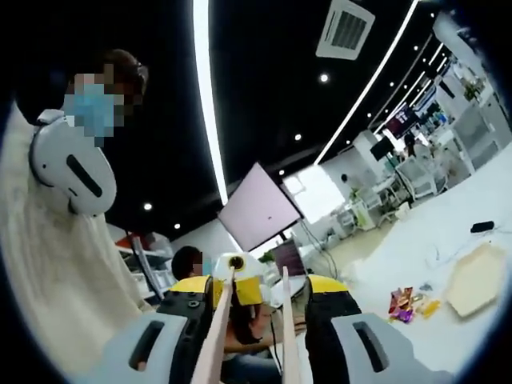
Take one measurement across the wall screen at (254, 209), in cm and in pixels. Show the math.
Physical size ≈ 35.5 cm
Endpoints: (236, 188), (275, 235)
Size in pixels = sqrt((275 - 236)^2 + (235 - 188)^2) = 61 px
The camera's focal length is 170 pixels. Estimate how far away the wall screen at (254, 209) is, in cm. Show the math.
Distance = focal length * physical size / size in pixels = 170 * 35.5 / 61 = 98.9 cm
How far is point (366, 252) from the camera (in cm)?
248.7
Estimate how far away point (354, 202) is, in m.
3.860
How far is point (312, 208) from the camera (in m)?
5.158
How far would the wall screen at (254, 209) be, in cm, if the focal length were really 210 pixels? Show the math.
Distance = focal length * physical size / size in pixels = 210 * 35.5 / 61 = 122.2 cm
